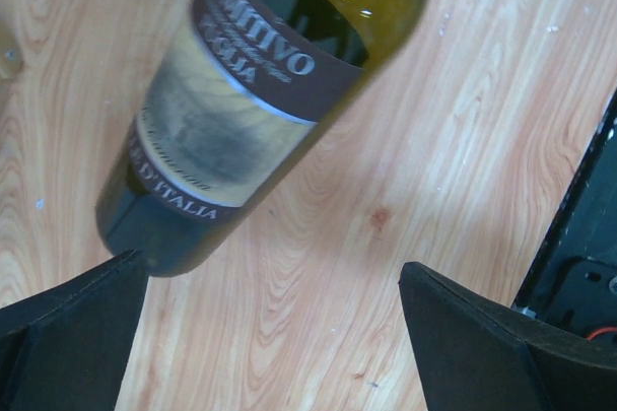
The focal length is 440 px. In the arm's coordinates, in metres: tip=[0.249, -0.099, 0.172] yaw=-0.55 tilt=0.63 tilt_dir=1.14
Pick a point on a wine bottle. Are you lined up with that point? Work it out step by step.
Wine bottle: pixel (294, 28)
Going straight down, the gripper lands at: (296, 181)
Gap right in the image ~ 0.005 m
Gap up in the image ~ 0.077 m
Image right, in the arm's axes = (cos(yaw), sin(yaw)) = (cos(-0.55), sin(-0.55)) = (0.853, -0.523)
Image up, in the arm's axes = (-sin(yaw), cos(yaw)) = (0.523, 0.853)
Move = gap right * image right + gap up * image up = 0.005 * (0.853, -0.523) + 0.077 * (0.523, 0.853) = (0.045, 0.063) m
Goal = tip + move = (0.249, -0.099) + (0.045, 0.063) = (0.294, -0.036) m
Distance to move = sqrt(0.045**2 + 0.063**2) = 0.077 m
Lined up (within 0.02 m)? 0.077 >= 0.02, so no
